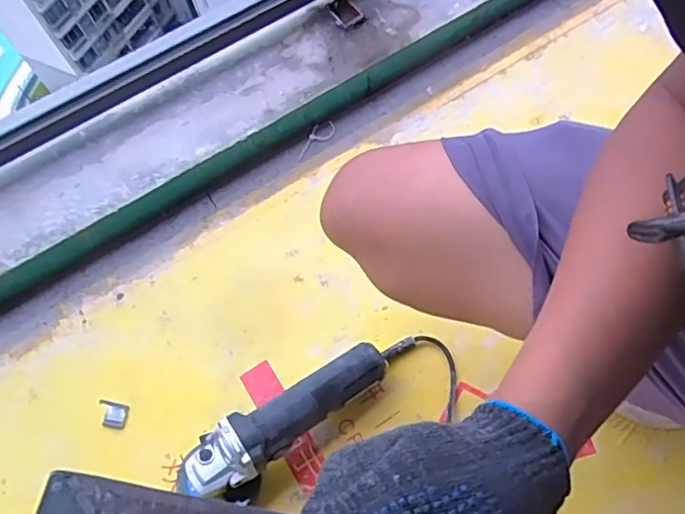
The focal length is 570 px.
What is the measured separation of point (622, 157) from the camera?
358mm

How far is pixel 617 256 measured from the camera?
1.060 feet

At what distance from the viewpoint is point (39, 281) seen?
2.798 ft

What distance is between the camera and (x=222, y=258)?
85.3 centimetres

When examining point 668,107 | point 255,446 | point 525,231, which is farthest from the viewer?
point 255,446

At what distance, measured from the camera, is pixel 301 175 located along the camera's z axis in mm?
901

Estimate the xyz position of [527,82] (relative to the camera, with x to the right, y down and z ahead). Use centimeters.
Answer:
(30.2, -28.5, 93.1)

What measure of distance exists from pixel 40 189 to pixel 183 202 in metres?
0.207

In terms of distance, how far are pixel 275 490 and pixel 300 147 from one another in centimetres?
52.0

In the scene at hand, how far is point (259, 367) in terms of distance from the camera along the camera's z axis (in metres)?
0.781

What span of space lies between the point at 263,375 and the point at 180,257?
224 mm

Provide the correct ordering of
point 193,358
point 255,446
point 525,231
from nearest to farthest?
point 525,231 < point 255,446 < point 193,358

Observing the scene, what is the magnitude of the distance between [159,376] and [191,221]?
24.4 cm

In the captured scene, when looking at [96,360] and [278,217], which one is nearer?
[96,360]

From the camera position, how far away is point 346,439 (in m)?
0.726

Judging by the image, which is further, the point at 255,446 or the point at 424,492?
the point at 255,446

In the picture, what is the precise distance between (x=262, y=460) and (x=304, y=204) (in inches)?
15.48

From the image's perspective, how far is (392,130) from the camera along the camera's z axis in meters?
0.922

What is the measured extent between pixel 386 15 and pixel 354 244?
0.551 m

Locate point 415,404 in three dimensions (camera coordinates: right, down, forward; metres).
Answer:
(0.095, 0.191, 0.739)

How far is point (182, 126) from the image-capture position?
877 mm

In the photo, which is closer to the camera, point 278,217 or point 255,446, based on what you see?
point 255,446

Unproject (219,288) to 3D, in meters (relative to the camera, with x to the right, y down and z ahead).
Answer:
(-0.180, 0.047, 0.834)
